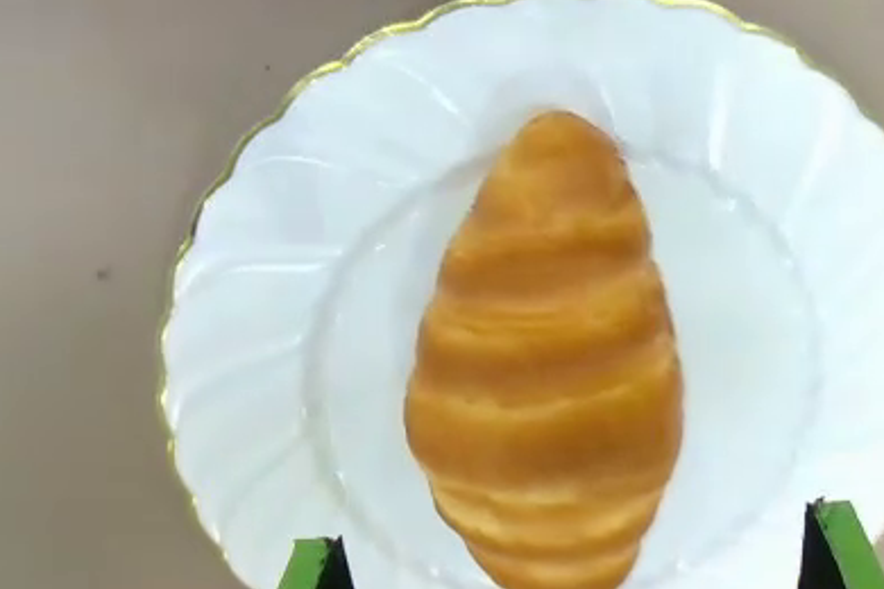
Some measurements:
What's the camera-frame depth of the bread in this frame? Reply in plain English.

The bread sits about 7.1 in away.

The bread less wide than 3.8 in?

Yes

